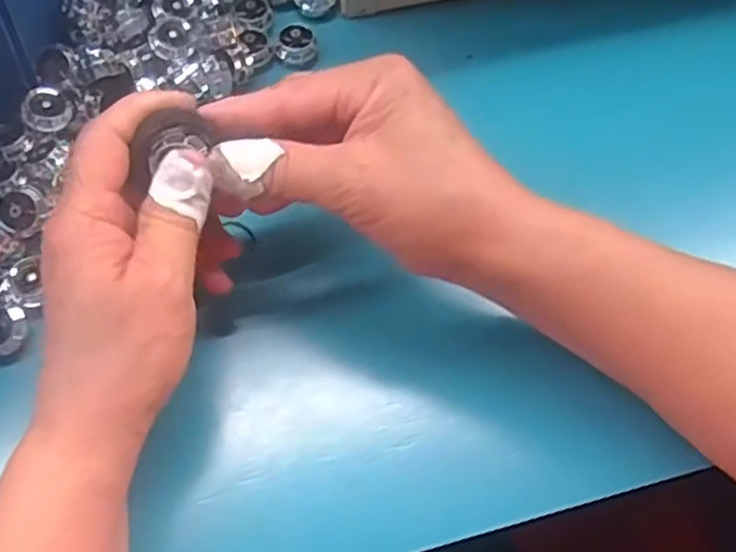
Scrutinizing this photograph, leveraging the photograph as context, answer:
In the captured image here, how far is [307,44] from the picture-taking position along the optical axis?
16.26 inches

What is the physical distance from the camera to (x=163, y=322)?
249 mm

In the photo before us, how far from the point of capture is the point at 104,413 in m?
0.24

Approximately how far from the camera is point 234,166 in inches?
10.76

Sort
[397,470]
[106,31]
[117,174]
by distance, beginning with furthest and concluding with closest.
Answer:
[106,31], [397,470], [117,174]

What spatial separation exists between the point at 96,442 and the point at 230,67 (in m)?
0.23

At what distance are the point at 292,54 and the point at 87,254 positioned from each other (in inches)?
8.35

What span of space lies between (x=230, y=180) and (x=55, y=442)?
0.381ft

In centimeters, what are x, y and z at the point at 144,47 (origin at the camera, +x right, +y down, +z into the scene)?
(-12.6, -12.9, 39.3)

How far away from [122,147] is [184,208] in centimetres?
3.3

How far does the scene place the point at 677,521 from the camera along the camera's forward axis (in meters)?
0.56

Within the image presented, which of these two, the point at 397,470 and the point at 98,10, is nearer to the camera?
the point at 397,470

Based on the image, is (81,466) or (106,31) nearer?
(81,466)

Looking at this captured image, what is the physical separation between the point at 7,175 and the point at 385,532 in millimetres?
250

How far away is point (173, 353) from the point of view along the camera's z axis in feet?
0.83

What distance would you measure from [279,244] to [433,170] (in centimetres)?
11.6

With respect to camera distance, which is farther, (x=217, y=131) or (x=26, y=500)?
(x=217, y=131)

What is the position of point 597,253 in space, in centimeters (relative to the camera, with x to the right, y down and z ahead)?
(8.1, -0.8, 27.4)

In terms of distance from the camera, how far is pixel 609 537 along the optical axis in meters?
0.60

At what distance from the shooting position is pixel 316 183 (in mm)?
269

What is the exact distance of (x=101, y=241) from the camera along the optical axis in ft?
0.82

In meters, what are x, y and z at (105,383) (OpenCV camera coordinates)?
(-0.092, 0.038, 0.243)

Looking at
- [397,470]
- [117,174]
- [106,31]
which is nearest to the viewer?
[117,174]
